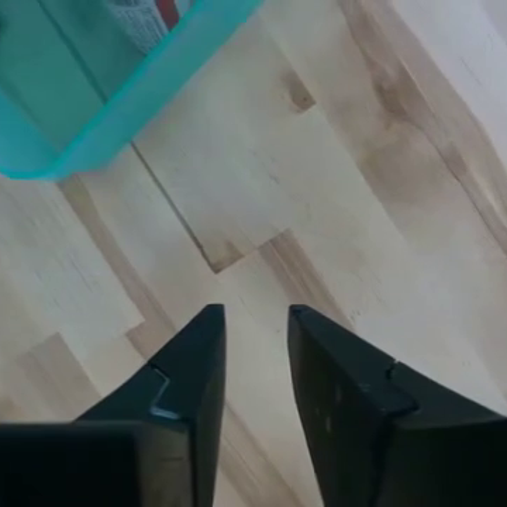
Measured horizontally, which side edge of the photo is a longer distance from the teal tray located at (49, 97): right or left?
a. left b. right
Answer:
b.
To centre the teal tray located at (49, 97) in the frame, would a right or left pan of the camera help?
a. left b. right
Answer:
a.
